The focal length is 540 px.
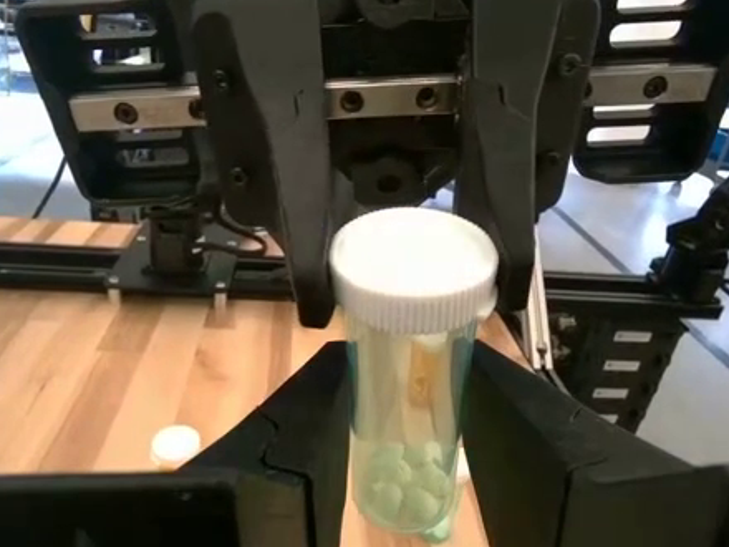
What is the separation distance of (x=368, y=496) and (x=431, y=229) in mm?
53

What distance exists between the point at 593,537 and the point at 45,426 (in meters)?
0.427

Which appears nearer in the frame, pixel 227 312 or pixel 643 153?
pixel 643 153

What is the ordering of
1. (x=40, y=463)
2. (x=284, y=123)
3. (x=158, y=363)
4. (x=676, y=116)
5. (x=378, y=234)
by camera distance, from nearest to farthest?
(x=378, y=234)
(x=284, y=123)
(x=676, y=116)
(x=40, y=463)
(x=158, y=363)

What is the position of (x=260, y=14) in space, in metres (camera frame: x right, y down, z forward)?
(-0.022, -0.056, 0.115)

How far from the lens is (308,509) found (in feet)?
0.200

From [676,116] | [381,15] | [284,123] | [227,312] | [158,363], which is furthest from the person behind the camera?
[227,312]

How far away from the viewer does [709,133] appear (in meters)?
0.154

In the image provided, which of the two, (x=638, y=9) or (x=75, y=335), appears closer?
(x=638, y=9)

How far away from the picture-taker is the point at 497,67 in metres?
0.116

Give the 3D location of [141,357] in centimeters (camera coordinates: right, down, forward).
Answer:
(-19.9, 7.4, 47.1)

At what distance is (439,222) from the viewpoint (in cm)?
8.6

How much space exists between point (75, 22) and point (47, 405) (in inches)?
14.09

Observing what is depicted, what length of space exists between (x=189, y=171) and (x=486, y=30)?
0.316 ft

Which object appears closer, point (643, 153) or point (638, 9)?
point (638, 9)

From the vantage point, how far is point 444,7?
0.140 metres

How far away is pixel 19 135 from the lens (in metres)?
3.583

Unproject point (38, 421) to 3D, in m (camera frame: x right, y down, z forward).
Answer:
(-0.242, 0.110, 0.388)

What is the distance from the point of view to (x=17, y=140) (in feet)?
11.485

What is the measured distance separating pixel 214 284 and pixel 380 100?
45.2 centimetres

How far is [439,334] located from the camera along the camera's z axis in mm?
80

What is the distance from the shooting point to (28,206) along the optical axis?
2.570 metres

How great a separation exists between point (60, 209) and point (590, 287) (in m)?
2.607
